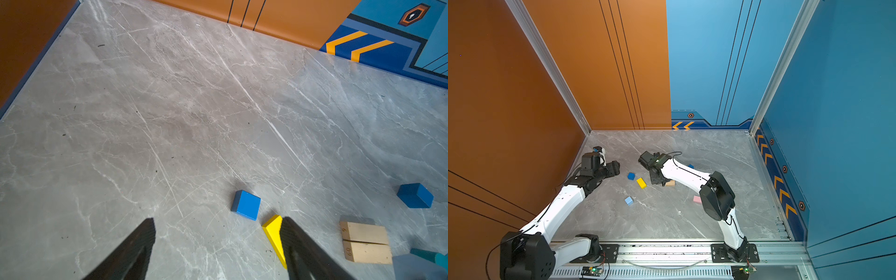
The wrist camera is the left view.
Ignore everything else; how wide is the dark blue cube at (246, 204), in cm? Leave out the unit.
3.6

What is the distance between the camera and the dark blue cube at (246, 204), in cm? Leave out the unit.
21.9

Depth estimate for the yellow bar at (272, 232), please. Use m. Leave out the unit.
0.227

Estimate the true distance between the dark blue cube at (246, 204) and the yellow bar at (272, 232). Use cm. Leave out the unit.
5.7

